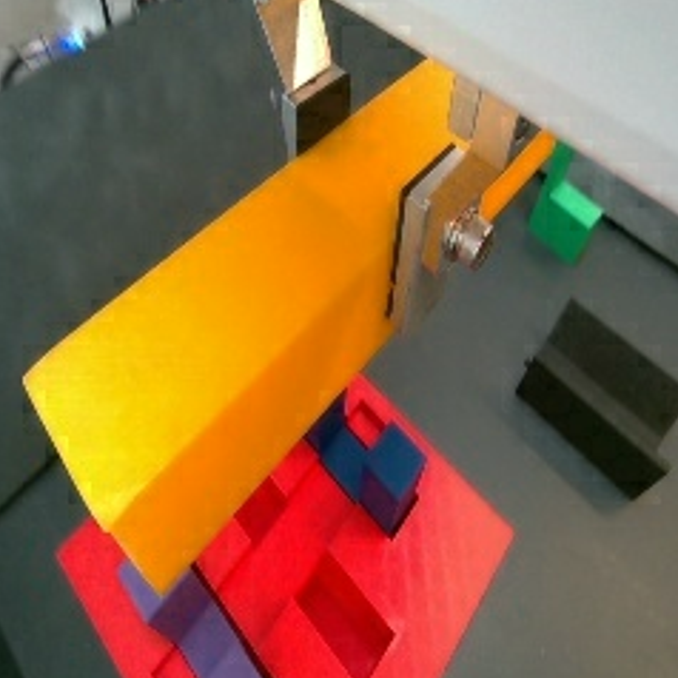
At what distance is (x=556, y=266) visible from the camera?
0.51 meters

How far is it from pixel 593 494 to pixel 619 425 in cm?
5.6

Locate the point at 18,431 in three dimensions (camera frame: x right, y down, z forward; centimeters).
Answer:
(-27.1, 5.9, 36.9)

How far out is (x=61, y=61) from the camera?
379 millimetres

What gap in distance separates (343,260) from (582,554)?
34.6cm

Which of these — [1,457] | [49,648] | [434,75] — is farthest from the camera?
[1,457]

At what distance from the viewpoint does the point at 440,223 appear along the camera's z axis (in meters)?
0.12

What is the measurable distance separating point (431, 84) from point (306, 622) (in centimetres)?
25.1

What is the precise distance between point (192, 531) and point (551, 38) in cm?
11.3

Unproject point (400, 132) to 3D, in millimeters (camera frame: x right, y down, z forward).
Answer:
(22, -56, 161)

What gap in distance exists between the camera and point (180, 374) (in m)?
0.11

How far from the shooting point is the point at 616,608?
350mm

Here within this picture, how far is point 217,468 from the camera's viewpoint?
0.378 ft

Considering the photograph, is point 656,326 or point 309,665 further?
point 656,326

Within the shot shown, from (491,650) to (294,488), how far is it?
17.6 cm

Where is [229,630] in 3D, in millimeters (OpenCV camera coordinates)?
(-74, 148, 296)

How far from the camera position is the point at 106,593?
11.55 inches

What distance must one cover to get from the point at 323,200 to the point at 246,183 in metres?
0.36

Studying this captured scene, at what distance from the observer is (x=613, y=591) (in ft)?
1.17

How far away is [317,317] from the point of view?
0.12 m

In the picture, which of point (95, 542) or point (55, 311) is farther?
point (55, 311)

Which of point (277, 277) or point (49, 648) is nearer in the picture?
point (277, 277)

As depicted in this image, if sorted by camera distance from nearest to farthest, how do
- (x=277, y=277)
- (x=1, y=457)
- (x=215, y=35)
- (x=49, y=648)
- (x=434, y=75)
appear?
(x=277, y=277)
(x=434, y=75)
(x=49, y=648)
(x=1, y=457)
(x=215, y=35)
